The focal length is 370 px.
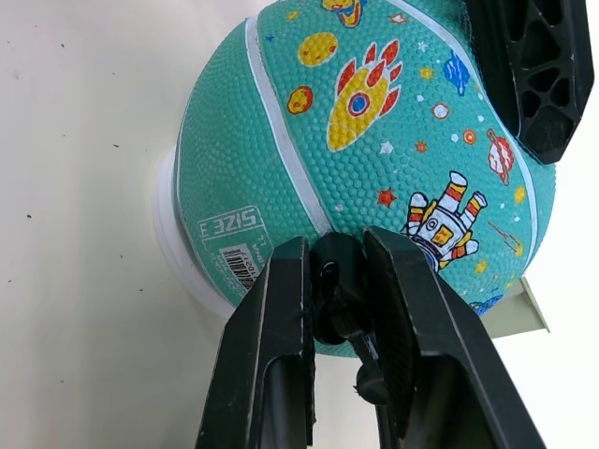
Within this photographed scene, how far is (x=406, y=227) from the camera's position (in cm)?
9.7

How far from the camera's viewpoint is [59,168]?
0.486ft

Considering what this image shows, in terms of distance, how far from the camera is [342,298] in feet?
0.272

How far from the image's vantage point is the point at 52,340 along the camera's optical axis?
0.124 metres

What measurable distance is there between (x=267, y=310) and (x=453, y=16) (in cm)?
10.0

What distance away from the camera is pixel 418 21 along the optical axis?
0.333ft

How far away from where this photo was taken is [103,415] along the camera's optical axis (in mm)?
128

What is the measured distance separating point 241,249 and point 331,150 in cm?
4.2

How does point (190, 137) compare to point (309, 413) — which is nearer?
point (309, 413)

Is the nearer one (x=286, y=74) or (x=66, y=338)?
(x=286, y=74)

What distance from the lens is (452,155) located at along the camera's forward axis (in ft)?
0.320

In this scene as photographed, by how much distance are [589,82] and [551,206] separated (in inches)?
1.63

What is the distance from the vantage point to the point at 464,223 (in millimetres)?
100

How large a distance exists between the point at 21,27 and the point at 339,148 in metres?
0.160

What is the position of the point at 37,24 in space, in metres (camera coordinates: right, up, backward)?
(-0.120, 0.091, -0.164)

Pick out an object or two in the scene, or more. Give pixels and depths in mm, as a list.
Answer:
- pebbled teal ball (373,150): 94 mm

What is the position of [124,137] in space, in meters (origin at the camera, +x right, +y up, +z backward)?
(-0.089, 0.043, -0.182)

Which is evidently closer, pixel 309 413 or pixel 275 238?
pixel 309 413
